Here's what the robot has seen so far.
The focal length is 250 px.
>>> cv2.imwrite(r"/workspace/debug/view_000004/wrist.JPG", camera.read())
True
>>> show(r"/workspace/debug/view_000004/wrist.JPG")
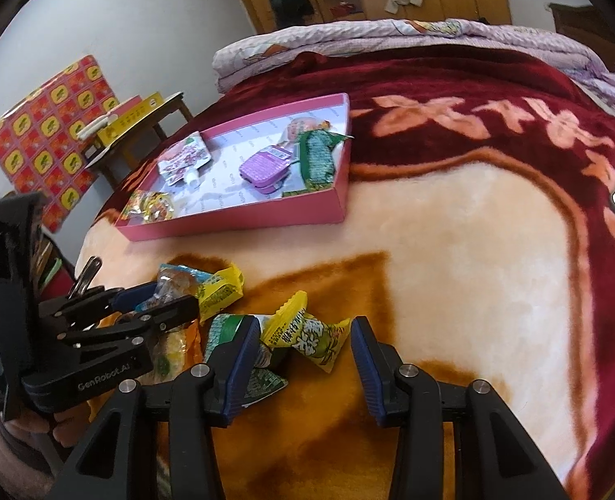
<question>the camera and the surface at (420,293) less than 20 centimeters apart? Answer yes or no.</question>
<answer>Yes.</answer>
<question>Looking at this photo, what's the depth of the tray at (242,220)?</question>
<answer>19.6 centimeters.</answer>
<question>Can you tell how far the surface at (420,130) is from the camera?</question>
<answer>22.4 centimeters.</answer>
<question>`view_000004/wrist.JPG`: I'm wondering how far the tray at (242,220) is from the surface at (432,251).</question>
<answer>14.2 centimeters.</answer>
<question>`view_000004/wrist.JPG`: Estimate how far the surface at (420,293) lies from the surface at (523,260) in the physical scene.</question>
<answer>7.9 centimeters.</answer>
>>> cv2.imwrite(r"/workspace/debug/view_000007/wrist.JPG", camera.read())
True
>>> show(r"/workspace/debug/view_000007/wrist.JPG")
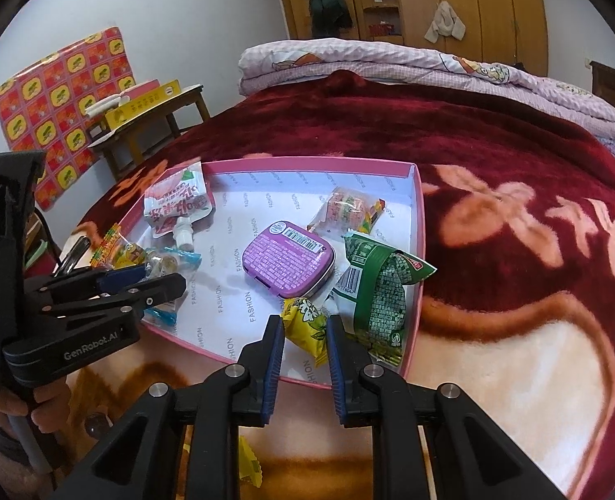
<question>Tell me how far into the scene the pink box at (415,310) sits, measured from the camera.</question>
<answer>11.3 centimeters.</answer>
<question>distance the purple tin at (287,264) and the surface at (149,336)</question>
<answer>12.7 centimeters.</answer>
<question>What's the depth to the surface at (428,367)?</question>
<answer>11.9 centimeters.</answer>
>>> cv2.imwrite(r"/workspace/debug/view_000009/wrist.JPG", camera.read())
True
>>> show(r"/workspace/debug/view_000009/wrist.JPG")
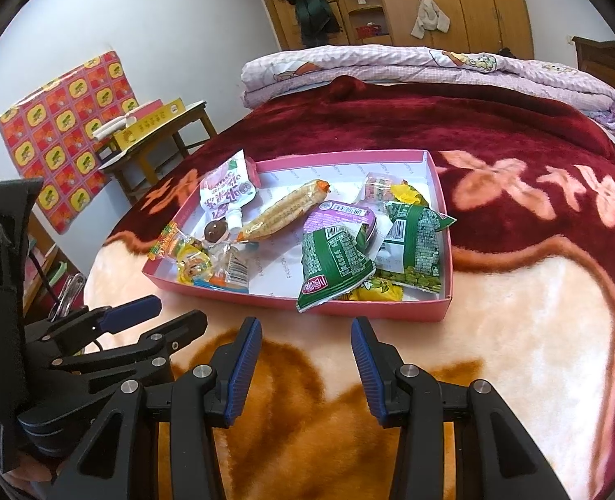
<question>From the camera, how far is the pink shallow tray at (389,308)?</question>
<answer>14.4 centimeters.</answer>
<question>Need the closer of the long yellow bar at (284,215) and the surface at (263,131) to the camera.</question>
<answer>The long yellow bar at (284,215).</answer>
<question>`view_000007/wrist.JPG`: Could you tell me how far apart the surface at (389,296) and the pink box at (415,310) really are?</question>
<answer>1.6 centimeters.</answer>
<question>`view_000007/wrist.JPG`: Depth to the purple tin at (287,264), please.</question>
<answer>15.9 centimeters.</answer>
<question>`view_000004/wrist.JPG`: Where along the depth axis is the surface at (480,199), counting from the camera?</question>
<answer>15.4 centimeters.</answer>
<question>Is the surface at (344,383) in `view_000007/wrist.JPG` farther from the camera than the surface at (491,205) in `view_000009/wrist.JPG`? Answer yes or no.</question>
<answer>No.</answer>
